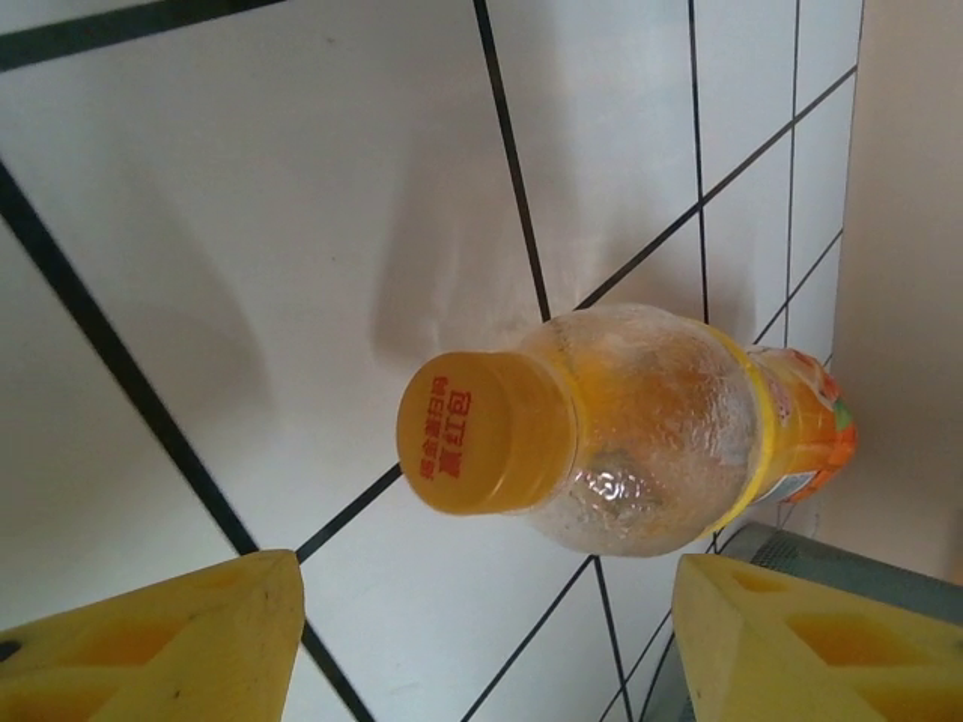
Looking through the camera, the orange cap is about 101mm away.
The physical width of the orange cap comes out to 33mm.
